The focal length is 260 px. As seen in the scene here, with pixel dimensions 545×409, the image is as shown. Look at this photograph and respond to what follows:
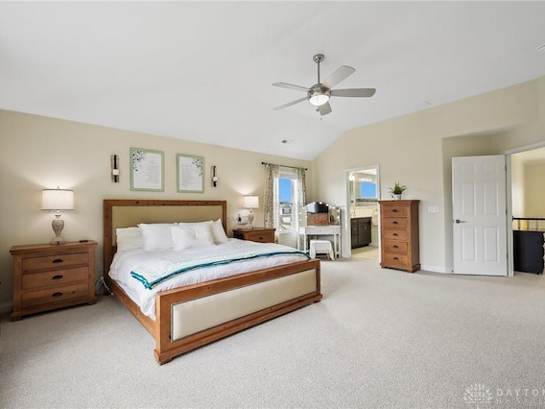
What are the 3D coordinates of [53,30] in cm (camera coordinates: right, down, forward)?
(-178, -141, 207)

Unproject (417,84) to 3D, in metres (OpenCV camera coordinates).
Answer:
(2.22, -1.84, 4.12)

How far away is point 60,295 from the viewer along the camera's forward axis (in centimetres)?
314

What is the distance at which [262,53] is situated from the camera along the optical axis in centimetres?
308

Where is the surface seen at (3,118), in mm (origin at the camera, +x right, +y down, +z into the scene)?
(-3405, -1085, 3199)

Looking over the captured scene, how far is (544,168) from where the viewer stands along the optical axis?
7244 millimetres

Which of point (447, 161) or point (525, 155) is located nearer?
point (447, 161)

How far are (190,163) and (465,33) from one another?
428 cm

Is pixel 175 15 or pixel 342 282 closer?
pixel 175 15

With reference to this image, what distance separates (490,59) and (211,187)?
4.63 meters

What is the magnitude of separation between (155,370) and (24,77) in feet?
10.5

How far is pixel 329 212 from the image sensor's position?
666cm

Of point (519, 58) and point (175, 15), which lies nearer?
point (175, 15)

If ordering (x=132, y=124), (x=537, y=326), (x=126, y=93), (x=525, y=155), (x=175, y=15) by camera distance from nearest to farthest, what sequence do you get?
(x=175, y=15) < (x=537, y=326) < (x=126, y=93) < (x=132, y=124) < (x=525, y=155)

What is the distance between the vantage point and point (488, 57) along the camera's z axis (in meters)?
3.47

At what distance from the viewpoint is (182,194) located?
15.7 feet

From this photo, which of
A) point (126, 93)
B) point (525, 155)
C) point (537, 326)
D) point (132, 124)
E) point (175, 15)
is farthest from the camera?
point (525, 155)

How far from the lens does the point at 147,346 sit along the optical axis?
7.79 feet

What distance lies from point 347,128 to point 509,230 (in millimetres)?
3530

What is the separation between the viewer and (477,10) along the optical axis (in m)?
2.72

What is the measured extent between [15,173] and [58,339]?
226 cm

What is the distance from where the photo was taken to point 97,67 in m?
2.69

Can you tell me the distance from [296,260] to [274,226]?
9.30ft
